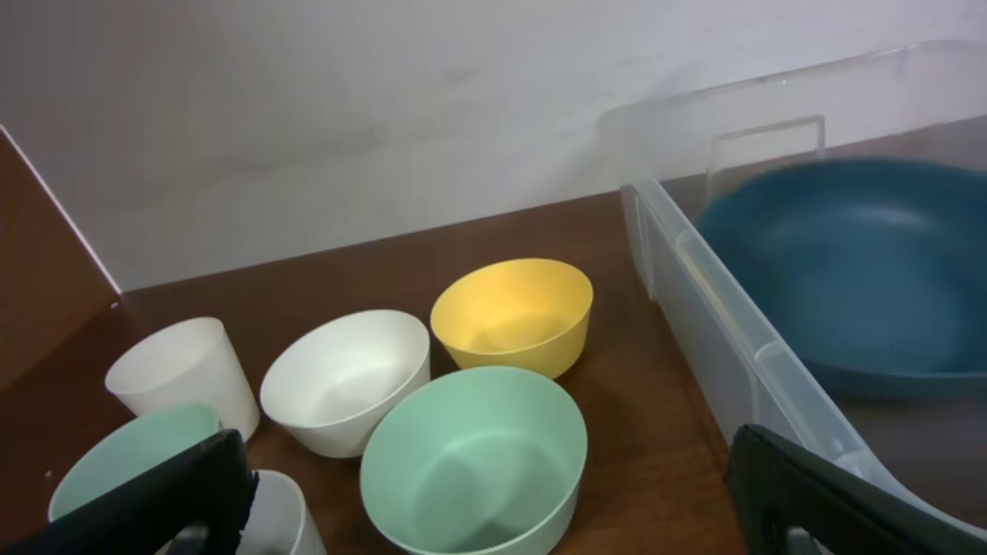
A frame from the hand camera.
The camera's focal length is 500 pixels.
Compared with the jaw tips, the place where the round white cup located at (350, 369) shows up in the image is higher.
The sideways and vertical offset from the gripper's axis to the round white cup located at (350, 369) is 11.3 cm to the left and 16.5 cm down.
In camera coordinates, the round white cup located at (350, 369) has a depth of 39.3 cm.
